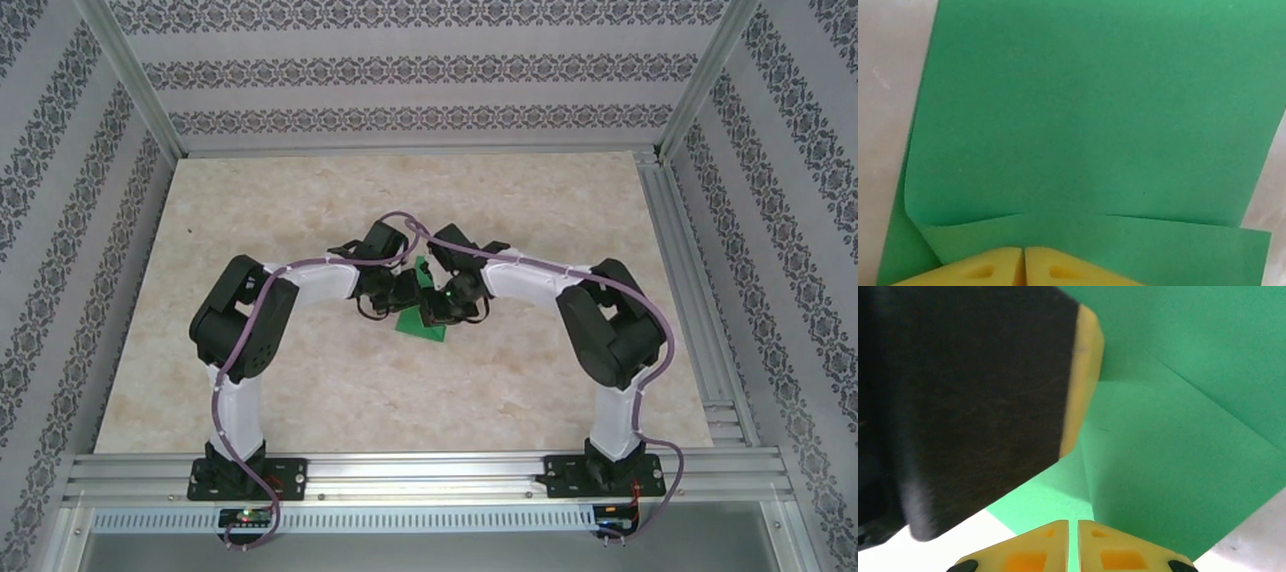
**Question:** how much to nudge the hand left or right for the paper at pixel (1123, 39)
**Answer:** 0.019 metres to the right

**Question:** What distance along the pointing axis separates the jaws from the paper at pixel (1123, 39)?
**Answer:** 0.018 metres

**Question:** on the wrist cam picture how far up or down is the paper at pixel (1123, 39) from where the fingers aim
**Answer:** 0.041 metres up

